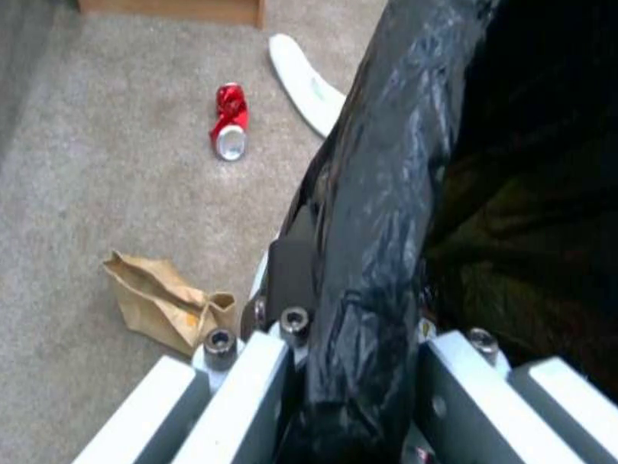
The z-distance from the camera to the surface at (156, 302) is 17.7 in.
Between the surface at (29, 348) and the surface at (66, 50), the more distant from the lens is the surface at (66, 50).
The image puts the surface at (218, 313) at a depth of 18.3 in.
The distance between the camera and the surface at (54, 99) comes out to 25.2 in.
